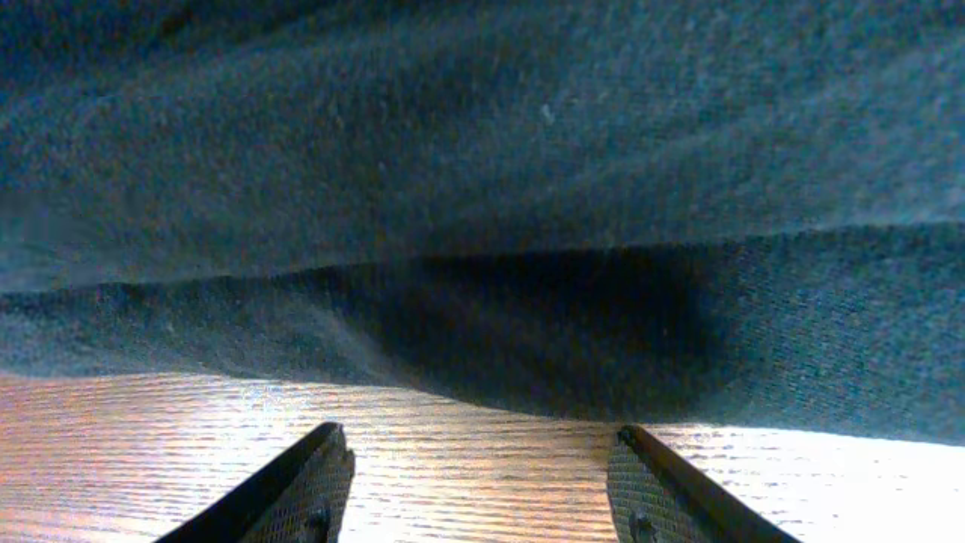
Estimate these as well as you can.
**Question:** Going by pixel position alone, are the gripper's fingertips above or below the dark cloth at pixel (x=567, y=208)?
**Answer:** In the picture, the gripper's fingertips are below the dark cloth at pixel (x=567, y=208).

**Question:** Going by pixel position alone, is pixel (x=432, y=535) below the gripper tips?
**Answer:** Yes.

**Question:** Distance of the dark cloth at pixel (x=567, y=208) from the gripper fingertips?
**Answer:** 5 centimetres from the fingertips.

